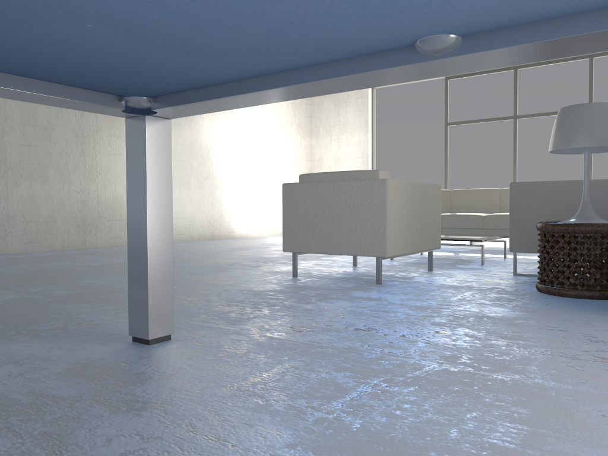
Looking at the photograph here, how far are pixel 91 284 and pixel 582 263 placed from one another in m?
2.60

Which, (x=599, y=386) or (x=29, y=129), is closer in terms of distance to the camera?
(x=599, y=386)

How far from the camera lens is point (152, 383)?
1289 millimetres

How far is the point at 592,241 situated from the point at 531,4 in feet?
6.28

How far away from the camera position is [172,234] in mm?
1709

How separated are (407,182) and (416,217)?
25cm

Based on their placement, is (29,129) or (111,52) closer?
(111,52)

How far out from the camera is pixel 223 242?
22.7ft

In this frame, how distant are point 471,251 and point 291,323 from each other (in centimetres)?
373

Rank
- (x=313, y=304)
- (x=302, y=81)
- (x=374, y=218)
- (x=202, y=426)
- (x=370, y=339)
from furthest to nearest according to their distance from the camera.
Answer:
1. (x=374, y=218)
2. (x=313, y=304)
3. (x=370, y=339)
4. (x=302, y=81)
5. (x=202, y=426)

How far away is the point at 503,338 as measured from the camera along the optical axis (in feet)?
5.63

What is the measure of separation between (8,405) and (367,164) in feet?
26.3

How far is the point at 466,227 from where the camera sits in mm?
5471

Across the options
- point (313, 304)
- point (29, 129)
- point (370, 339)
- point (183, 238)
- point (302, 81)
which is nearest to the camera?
point (302, 81)

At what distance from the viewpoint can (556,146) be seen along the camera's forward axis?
2.59 metres

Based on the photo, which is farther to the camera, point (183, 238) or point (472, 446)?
point (183, 238)

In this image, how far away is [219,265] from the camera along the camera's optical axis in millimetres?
4025

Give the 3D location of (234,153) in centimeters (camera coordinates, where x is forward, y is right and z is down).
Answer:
(790, -105, -112)

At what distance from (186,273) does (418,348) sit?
7.38 ft

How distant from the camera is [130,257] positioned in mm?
1680

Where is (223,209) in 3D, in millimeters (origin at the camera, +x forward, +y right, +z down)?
(7730, -1181, -266)

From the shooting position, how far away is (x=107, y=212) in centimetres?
616

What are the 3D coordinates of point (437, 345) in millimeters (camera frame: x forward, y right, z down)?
(1638, 417, 365)
